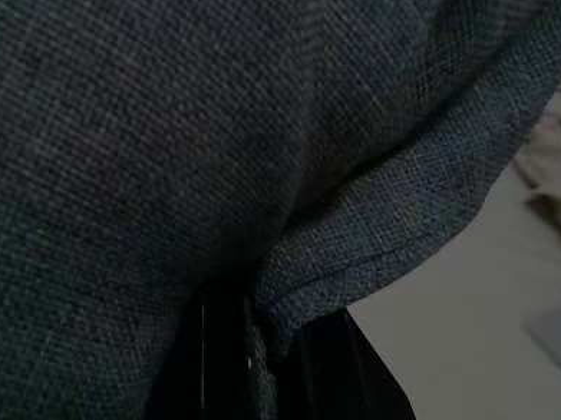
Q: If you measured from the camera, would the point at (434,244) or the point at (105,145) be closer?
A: Out of the point at (434,244) and the point at (105,145), closest to the camera is the point at (105,145).
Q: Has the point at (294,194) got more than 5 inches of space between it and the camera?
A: no
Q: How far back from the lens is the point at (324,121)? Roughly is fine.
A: In camera coordinates, the point at (324,121) has a depth of 3 inches.
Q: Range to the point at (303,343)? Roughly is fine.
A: The estimated depth of the point at (303,343) from the camera is 3 inches.
